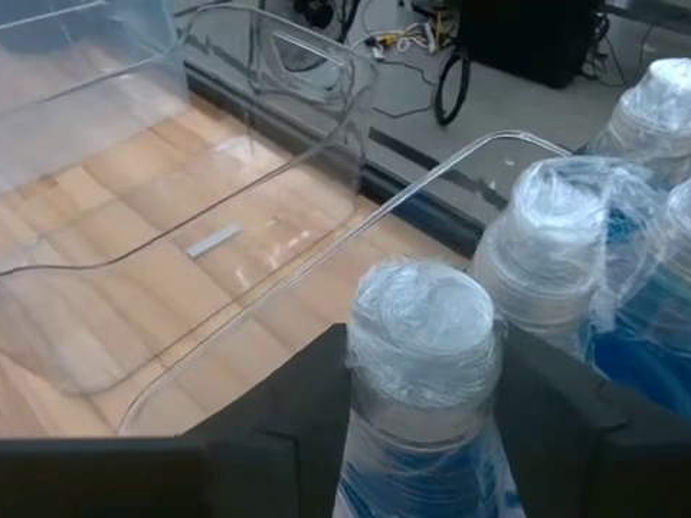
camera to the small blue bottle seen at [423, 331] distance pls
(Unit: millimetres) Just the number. 89
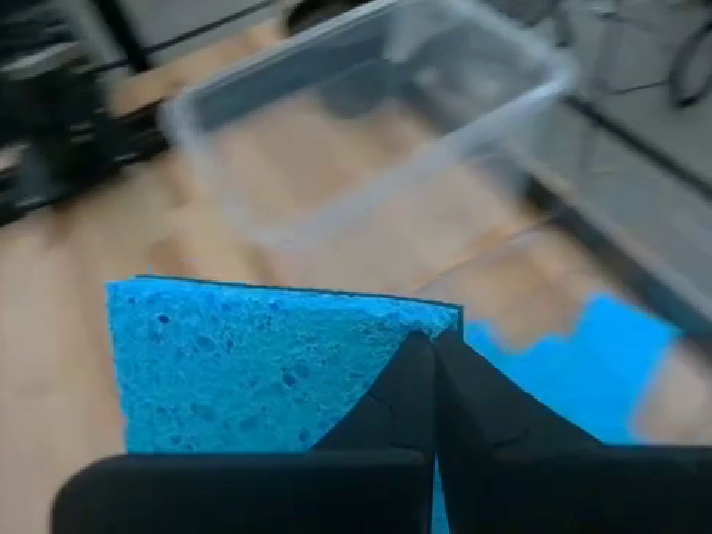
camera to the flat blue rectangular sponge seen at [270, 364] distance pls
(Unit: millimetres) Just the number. 121
